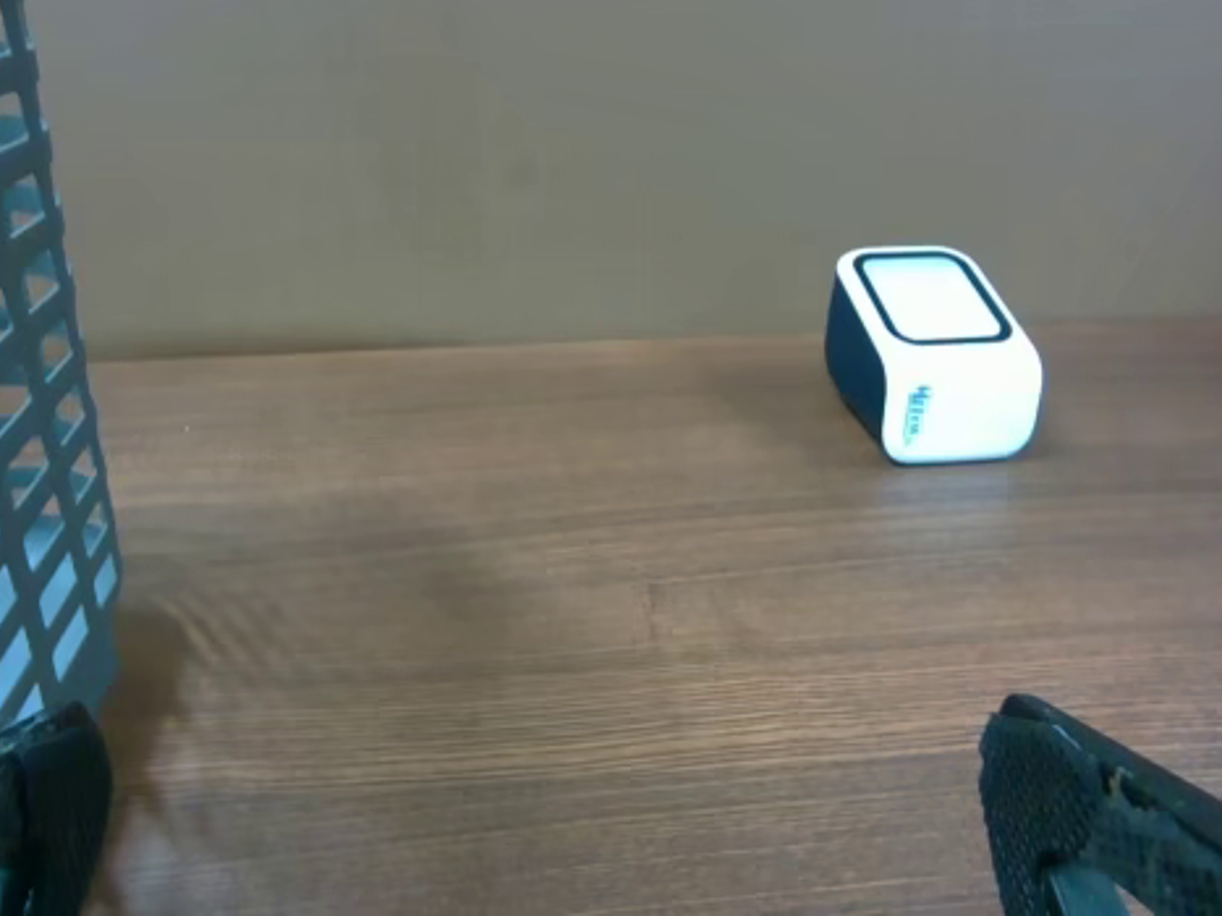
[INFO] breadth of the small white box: 11.6 centimetres.
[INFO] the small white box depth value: 45.0 centimetres.
